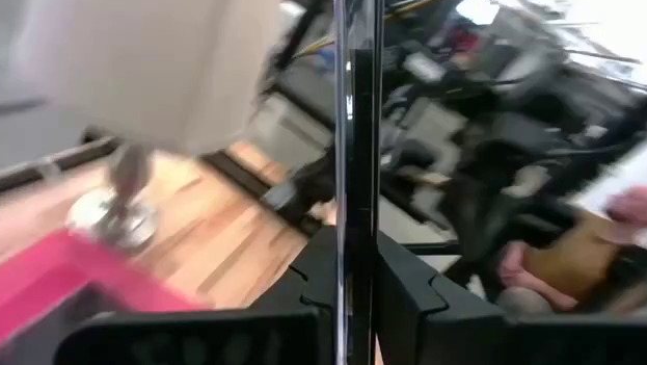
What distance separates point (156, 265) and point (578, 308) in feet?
6.180

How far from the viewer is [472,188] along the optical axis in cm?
32.8

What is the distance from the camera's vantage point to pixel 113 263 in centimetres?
51.4

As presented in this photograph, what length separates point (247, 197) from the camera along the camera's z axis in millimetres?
794

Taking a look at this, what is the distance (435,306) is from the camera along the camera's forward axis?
2.37 inches

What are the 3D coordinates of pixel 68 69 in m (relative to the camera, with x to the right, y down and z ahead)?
(-0.230, -0.102, 0.302)

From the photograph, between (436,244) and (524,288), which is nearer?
(436,244)

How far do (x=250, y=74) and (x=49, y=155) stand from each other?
0.458 metres

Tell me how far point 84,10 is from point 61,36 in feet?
0.119

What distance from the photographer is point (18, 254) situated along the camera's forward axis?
0.459 metres

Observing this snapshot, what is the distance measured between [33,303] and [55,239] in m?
0.094

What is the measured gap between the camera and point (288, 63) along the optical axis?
3.539 feet

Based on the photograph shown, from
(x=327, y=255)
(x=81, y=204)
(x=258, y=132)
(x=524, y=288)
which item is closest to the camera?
(x=327, y=255)

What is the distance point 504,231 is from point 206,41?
12.98 inches

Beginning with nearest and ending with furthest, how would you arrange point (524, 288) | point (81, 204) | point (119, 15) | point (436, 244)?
point (119, 15) < point (81, 204) < point (436, 244) < point (524, 288)

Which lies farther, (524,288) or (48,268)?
(524,288)

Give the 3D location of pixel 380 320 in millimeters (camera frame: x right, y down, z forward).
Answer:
(16, 38, 92)

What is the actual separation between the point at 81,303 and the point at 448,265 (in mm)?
661

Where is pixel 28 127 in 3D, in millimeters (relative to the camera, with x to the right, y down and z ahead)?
(-1466, -273, 1671)

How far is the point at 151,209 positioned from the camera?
0.586 metres

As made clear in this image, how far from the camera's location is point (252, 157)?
90.9cm

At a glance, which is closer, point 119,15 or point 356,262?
point 356,262

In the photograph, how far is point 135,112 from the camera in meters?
0.316
